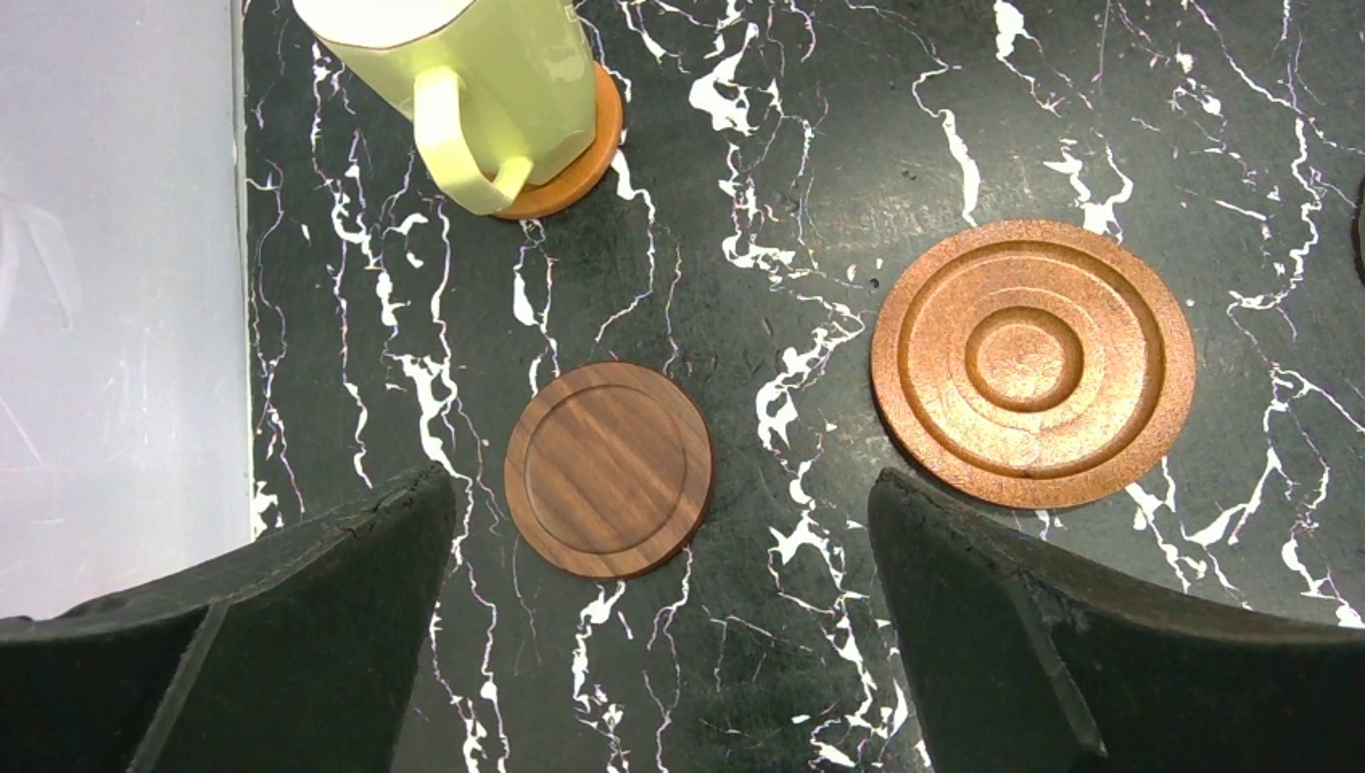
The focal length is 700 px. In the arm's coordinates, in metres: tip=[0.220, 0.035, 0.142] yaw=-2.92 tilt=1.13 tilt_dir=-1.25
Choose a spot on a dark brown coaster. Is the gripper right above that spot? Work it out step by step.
Dark brown coaster: at (609, 467)
Where the gripper would land: (733, 515)
Gap right in the picture ~ -0.050 m
Gap up in the picture ~ 0.020 m
Picture right, in the arm's axes = (cos(yaw), sin(yaw)) = (cos(-2.92), sin(-2.92)) = (-0.976, -0.220)
Picture up, in the arm's axes = (-sin(yaw), cos(yaw)) = (0.220, -0.976)
Move = gap right * picture right + gap up * picture up = -0.050 * (-0.976, -0.220) + 0.020 * (0.220, -0.976) = (0.053, -0.009) m
Goal = tip + move = (0.220, 0.035) + (0.053, -0.009) = (0.273, 0.026) m
Length of the move = sqrt(0.053**2 + (-0.009)**2) = 0.054 m
Lined up (within 0.02 m)? 0.054 >= 0.02, so no
